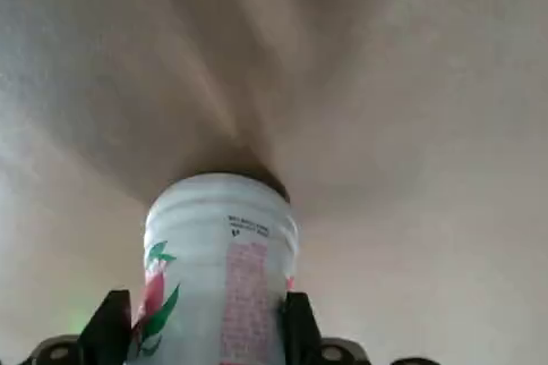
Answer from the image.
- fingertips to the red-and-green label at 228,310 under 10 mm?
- no
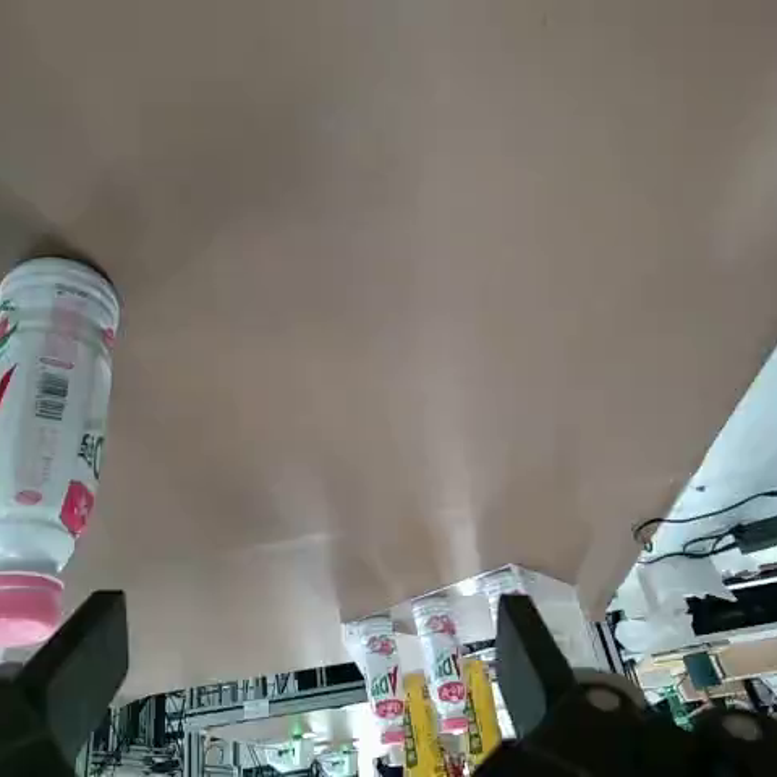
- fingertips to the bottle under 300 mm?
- yes
